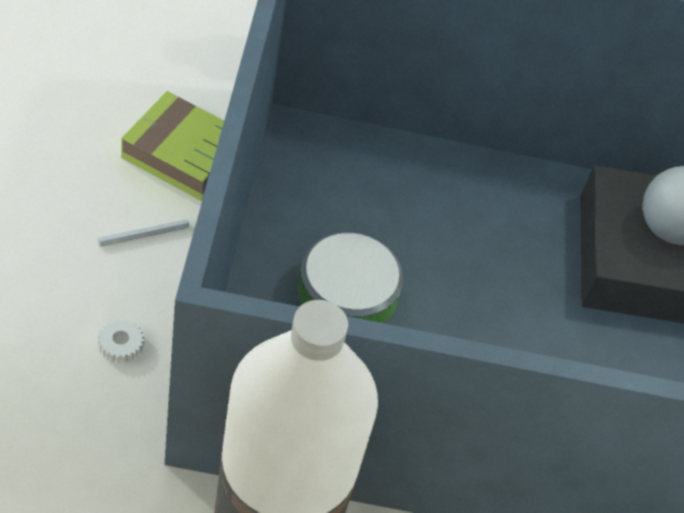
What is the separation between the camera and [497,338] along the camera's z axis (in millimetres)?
1122

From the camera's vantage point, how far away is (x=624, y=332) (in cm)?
114.4

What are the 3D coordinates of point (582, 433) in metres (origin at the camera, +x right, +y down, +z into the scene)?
(0.162, 0.119, 0.894)

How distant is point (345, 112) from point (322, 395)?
1.751 feet

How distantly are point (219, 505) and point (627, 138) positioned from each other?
21.58 inches

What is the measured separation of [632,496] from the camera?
3.119 ft

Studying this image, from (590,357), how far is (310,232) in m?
0.263

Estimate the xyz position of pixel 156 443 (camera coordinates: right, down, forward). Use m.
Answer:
(-0.142, 0.143, 1.024)

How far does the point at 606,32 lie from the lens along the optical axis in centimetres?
111.9

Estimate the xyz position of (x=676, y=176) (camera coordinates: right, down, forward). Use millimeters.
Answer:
(281, -67, 1112)

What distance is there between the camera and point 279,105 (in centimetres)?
124.7

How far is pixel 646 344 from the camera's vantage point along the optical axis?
1.139 m

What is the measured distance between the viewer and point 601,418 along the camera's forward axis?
0.877 metres

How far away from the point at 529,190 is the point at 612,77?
0.435 feet

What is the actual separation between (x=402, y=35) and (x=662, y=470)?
44.9cm

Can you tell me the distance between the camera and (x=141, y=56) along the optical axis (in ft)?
4.147

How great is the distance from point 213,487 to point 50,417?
136 mm

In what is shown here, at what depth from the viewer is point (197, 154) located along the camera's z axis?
116.5 centimetres
